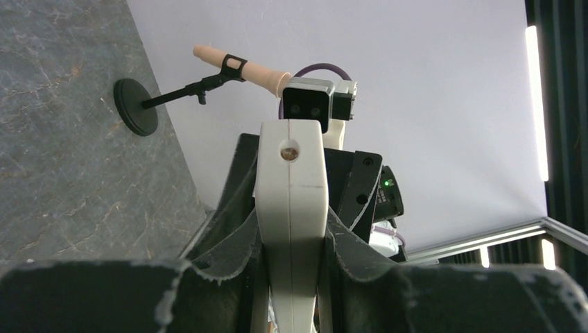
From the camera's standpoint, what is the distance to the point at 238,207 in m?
0.207

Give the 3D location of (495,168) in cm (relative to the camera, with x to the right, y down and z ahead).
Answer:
(55.9, 0.5, 84.1)

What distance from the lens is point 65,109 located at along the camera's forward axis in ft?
1.375

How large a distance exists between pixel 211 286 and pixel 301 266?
0.198ft

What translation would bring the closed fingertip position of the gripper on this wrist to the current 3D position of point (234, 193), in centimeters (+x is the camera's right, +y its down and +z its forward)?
(-4.3, 0.0, 6.1)

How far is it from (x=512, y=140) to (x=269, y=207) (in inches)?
37.88

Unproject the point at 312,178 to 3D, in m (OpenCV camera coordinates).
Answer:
(0.004, 0.003, 0.080)

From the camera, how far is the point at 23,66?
0.372 meters

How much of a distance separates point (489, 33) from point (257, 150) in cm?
80.8

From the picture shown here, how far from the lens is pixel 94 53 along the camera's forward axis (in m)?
0.517

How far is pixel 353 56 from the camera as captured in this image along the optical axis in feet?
2.527

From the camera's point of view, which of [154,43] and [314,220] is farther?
[154,43]

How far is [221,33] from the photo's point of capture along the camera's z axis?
0.756 m

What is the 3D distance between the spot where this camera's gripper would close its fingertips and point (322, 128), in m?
0.130

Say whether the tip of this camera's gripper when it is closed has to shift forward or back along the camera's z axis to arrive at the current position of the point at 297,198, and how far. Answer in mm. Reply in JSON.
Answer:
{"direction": "back", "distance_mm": 70}

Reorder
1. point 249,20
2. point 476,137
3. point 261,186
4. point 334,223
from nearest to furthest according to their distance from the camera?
point 261,186
point 334,223
point 249,20
point 476,137

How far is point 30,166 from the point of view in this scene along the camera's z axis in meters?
0.346

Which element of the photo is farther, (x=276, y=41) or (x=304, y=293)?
(x=276, y=41)

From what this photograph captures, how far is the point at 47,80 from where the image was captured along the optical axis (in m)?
0.402

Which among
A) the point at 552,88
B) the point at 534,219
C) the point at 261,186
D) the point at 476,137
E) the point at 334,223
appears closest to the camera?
the point at 261,186

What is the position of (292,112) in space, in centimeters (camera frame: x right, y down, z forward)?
(-0.6, -4.8, 26.3)

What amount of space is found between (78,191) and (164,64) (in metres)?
0.470

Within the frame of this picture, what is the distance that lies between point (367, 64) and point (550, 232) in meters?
0.716

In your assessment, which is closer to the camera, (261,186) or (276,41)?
(261,186)

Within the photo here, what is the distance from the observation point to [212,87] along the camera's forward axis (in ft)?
1.891

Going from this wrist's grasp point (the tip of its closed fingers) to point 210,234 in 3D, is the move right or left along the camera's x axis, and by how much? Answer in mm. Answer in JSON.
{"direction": "left", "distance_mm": 50}

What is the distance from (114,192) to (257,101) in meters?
0.427
